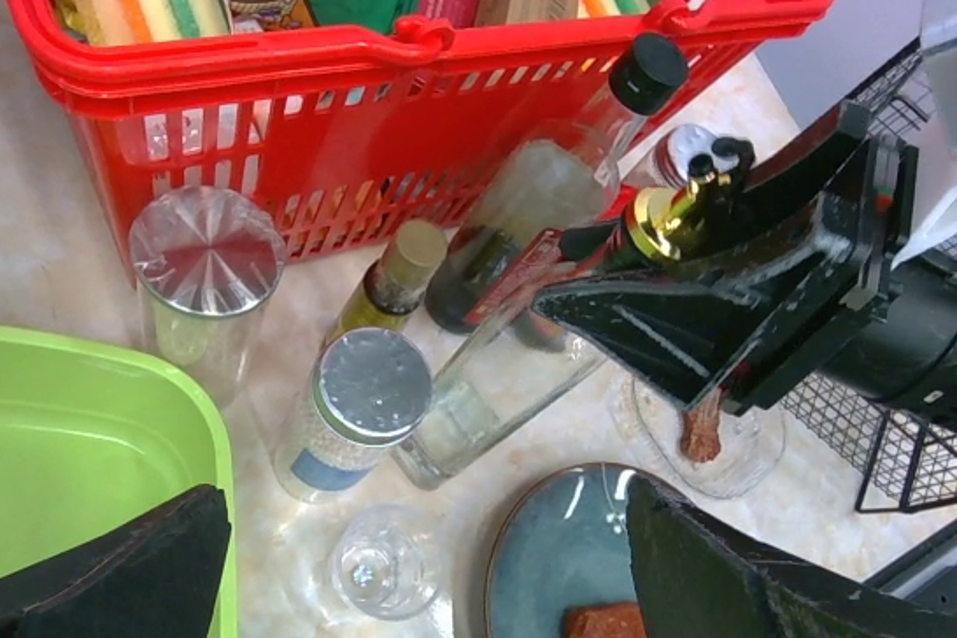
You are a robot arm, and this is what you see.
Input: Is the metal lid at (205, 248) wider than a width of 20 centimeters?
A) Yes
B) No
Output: B
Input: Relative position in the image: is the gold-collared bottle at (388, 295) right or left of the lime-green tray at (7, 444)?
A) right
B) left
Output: A
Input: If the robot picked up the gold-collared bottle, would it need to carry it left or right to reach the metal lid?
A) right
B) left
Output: B
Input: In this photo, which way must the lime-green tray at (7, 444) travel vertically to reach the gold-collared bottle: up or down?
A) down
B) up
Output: B
